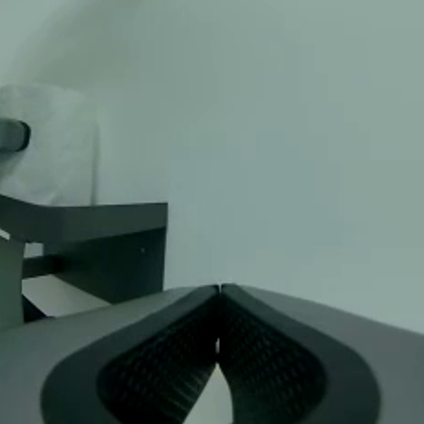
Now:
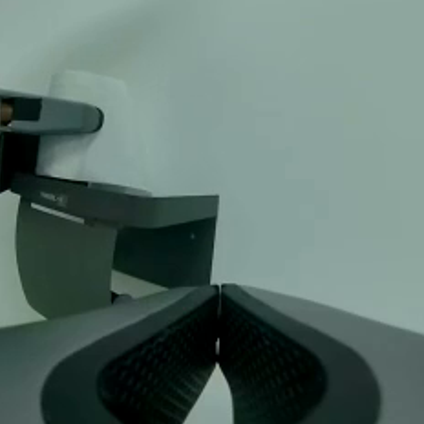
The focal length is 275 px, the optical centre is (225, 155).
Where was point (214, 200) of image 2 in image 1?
[163, 208]
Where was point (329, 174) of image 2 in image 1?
[294, 174]
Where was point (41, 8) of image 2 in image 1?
[12, 13]
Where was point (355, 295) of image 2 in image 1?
hidden
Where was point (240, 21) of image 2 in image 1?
[191, 1]
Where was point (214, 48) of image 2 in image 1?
[163, 34]
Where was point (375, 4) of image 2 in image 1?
out of view
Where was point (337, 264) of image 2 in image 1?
[306, 286]
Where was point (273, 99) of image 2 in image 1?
[225, 86]
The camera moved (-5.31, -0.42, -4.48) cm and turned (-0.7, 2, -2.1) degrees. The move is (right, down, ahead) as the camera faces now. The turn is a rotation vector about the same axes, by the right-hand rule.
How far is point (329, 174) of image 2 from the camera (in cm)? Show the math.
Same point in image 1: (294, 174)
Lens distortion: too large to triangulate
Depth by eye ≈ 24.4 cm
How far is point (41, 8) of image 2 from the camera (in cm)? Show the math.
Same point in image 1: (12, 13)
Lens distortion: too large to triangulate
Depth by eye ≈ 44.9 cm
